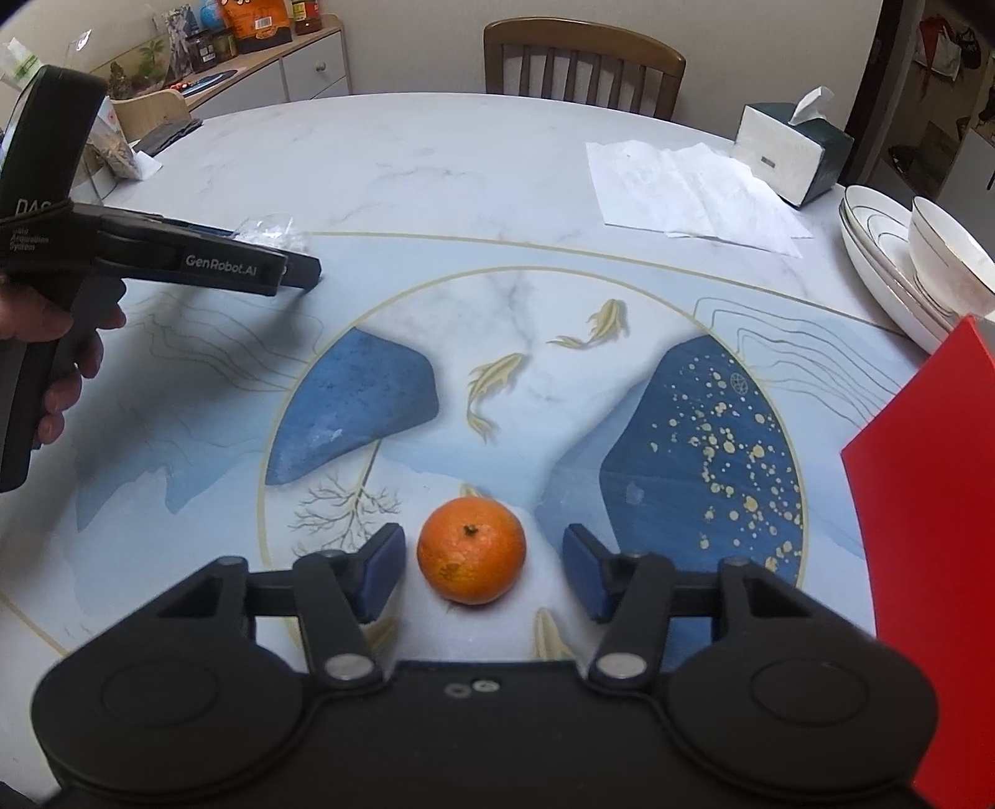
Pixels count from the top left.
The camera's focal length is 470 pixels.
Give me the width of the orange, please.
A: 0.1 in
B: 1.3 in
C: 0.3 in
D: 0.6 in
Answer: B
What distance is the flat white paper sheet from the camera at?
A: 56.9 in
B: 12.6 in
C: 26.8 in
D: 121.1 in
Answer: B
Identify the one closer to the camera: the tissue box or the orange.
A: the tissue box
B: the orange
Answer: B
